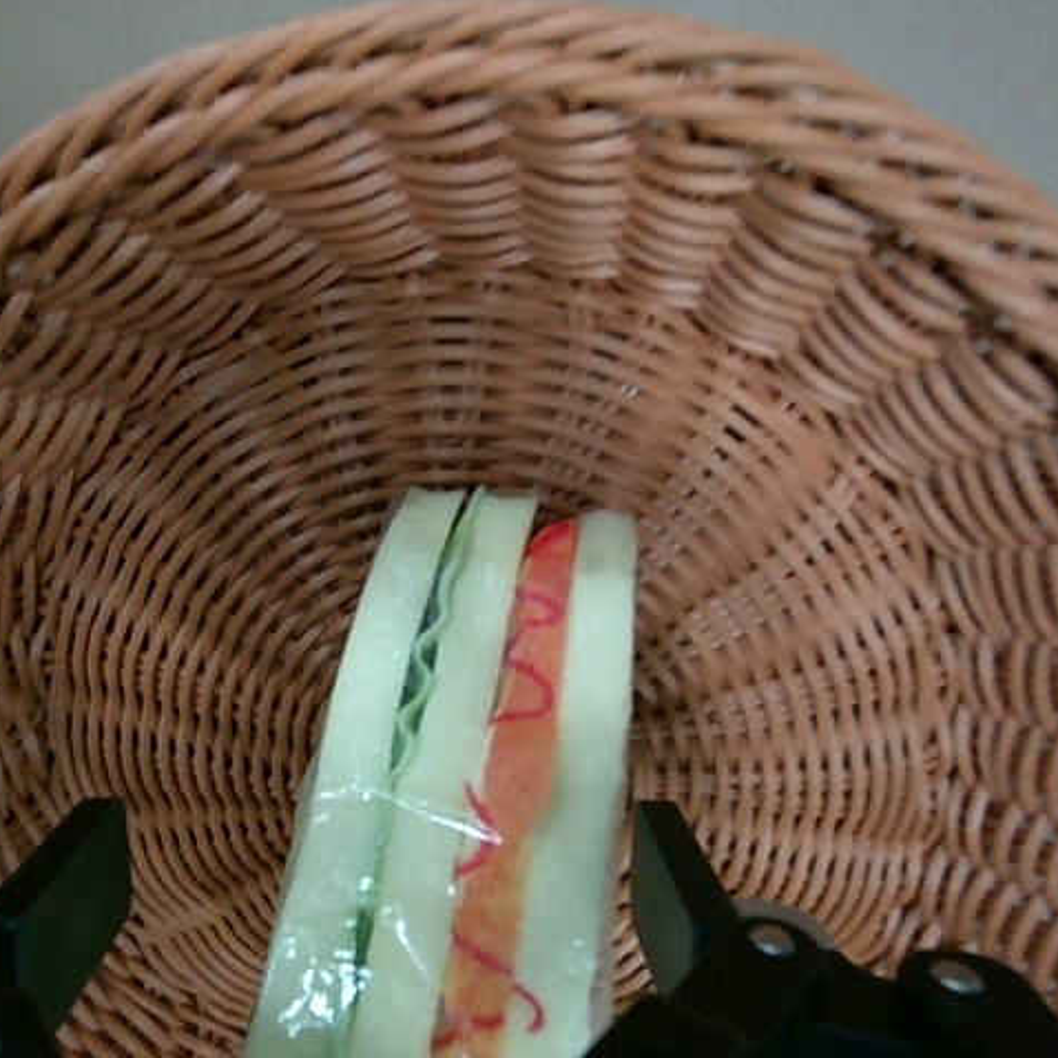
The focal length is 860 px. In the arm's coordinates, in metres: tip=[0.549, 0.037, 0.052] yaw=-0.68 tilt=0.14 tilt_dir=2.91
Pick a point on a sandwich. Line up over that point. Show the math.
Sandwich: at (454, 771)
Spot straight below the gripper: (387, 813)
Error right in the image ≈ 0.015 m
Error up in the image ≈ 0.020 m
Image right, in the arm's axes = (cos(yaw), sin(yaw)) = (cos(-0.68), sin(-0.68)) = (0.778, -0.629)
Image up, in the arm's axes = (-sin(yaw), cos(yaw)) = (0.629, 0.778)
Move = error right × image right + error up × image up = 0.015 × (0.778, -0.629) + 0.020 × (0.629, 0.778) = (0.024, 0.006) m
Target = tip + move = (0.549, 0.037) + (0.024, 0.006) = (0.573, 0.043) m
Distance to move = √(0.024² + 0.006²) = 0.025 m
Already lined up (within 0.02 m)? 0.025 ≥ 0.02, so no
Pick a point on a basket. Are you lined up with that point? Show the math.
Basket: at (71, 483)
Spot straight below the gripper: (387, 813)
Error right in the image ≈ -0.081 m
Error up in the image ≈ 0.057 m
Image right, in the arm's axes = (cos(yaw), sin(yaw)) = (cos(-0.68), sin(-0.68)) = (0.778, -0.629)
Image up, in the arm's axes = (-sin(yaw), cos(yaw)) = (0.629, 0.778)
Move = error right × image right + error up × image up = -0.081 × (0.778, -0.629) + 0.057 × (0.629, 0.778) = (-0.027, 0.095) m
Target = tip + move = (0.549, 0.037) + (-0.027, 0.095) = (0.522, 0.132) m
Distance to move = √((-0.027)² + 0.095²) = 0.099 m
Lined up (within 0.02 m)? 0.099 ≥ 0.02, so no
